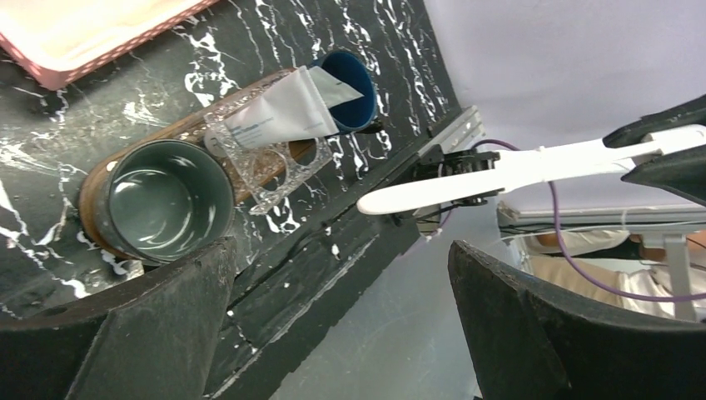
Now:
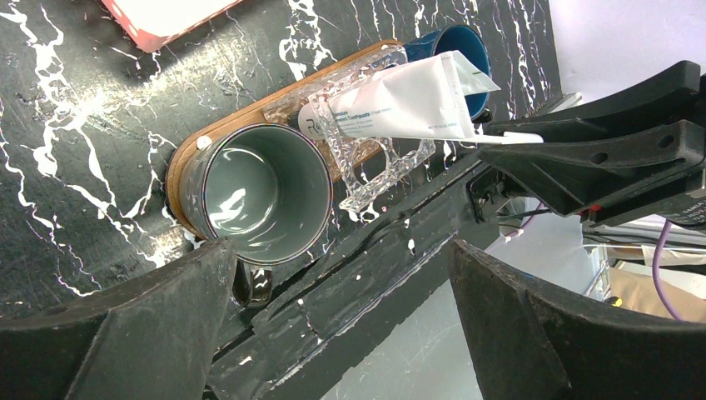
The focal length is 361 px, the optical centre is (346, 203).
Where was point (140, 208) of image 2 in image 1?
[54, 235]
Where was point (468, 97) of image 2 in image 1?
[360, 111]
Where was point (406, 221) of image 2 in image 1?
[327, 229]
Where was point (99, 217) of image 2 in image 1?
[10, 247]
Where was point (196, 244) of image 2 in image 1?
[117, 265]
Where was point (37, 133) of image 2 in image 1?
out of view
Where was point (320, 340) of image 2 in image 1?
[254, 349]
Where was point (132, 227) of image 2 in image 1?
[47, 254]
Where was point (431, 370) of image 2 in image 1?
[372, 368]
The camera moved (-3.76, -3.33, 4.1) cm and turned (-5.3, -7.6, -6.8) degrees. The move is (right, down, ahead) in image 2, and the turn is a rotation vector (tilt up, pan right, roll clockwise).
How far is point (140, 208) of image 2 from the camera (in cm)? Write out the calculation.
Match in image 1: (54, 235)
Lens distortion: small
Without the rotation = (54, 235) rotated by (5.3, 7.6, 6.8) degrees = (126, 171)
Shift in y = 171 − 208 = -37 px
Pixels from centre = 171 − 203 = -32 px
Depth = (focal length × move down − pixels from centre × move ahead) ÷ shift = (361 × (-3.33) − (-32) × 4.1) ÷ (-37) = (-1202.13 − (-131.2)) ÷ (-37) = -1070.93 ÷ (-37) = 28.9 cm
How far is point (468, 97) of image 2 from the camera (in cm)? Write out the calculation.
Match in image 1: (360, 111)
Lens distortion: small
Without the rotation = (360, 111) rotated by (5.3, 7.6, 6.8) degrees = (423, 78)
Shift in x = 423 − 468 = -45 px
Pixels from centre = 423 − 346 = 77 px
Depth = (focal length × move right − pixels from centre × move ahead) ÷ shift = (361 × (-3.76) − 77 × 4.1) ÷ (-45) = (-1357.36 − 315.7) ÷ (-45) = -1673.06 ÷ (-45) = 37.2 cm
